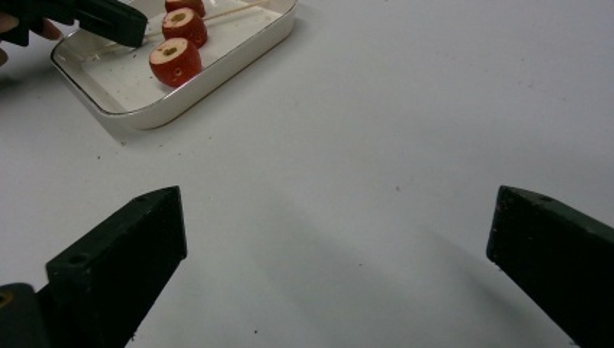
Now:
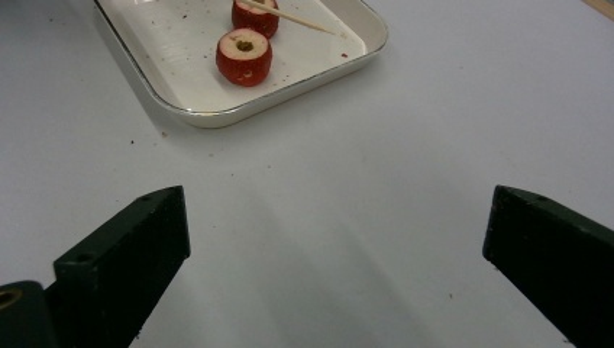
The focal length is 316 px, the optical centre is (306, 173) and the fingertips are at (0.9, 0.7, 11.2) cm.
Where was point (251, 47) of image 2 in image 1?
[175, 50]
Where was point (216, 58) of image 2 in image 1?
[152, 71]
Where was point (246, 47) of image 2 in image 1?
[172, 51]
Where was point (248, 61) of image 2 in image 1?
[172, 61]
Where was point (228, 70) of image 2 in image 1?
[161, 75]
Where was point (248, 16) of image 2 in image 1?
[174, 31]
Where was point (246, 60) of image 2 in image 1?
[171, 60]
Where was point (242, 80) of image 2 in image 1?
[177, 80]
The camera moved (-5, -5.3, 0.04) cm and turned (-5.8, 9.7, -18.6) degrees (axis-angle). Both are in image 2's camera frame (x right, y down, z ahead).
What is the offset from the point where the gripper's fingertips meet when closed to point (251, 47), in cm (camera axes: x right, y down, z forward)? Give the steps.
In image 1: (175, 50)
Lens distortion: small
Without the rotation = (175, 50) rotated by (5.8, -9.7, 18.6) degrees = (159, -51)
Disparity in y = -51 − 47 = -98 px
Pixels from centre = -51 − 173 = -224 px
Depth = (focal length × move down − pixels from centre × move ahead) / disparity = (316 × (-5.3) − (-224) × 0.04) / (-98) = (-1674.8 − (-8.96)) / (-98) = -1665.84 / (-98) = 17.0 cm
Right of the camera = (x − centre x) × depth / focal length = (251 − 306) × 17.0 / 316 = -3.0 cm
Down from the camera = (y − centre y) × depth / focal length = (47 − 173) × 17.0 / 316 = -6.8 cm
From the fingertips = (right, down, depth) − fingertips = (-3.0, -6.8, 17.0) − (0.9, 0.7, 11.2) = (-3.9, -7.5, 5.8) cm
Would closing now pinch that exact spot? no
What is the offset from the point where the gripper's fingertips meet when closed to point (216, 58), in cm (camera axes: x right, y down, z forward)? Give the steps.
In image 1: (152, 71)
Lens distortion: small
Without the rotation = (152, 71) rotated by (5.8, -9.7, 18.6) degrees = (125, -38)
Disparity in y = -38 − 58 = -96 px
Pixels from centre = -38 − 173 = -211 px
Depth = (focal length × move down − pixels from centre × move ahead) / disparity = (316 × (-5.3) − (-211) × 0.04) / (-96) = (-1674.8 − (-8.44)) / (-96) = -1666.36 / (-96) = 17.4 cm
Right of the camera = (x − centre x) × depth / focal length = (216 − 306) × 17.4 / 316 = -5.0 cm
Down from the camera = (y − centre y) × depth / focal length = (58 − 173) × 17.4 / 316 = -6.3 cm
From the fingertips = (right, down, depth) − fingertips = (-5.0, -6.3, 17.4) − (0.9, 0.7, 11.2) = (-5.9, -7.0, 6.2) cm
Would closing now pinch that exact spot? no
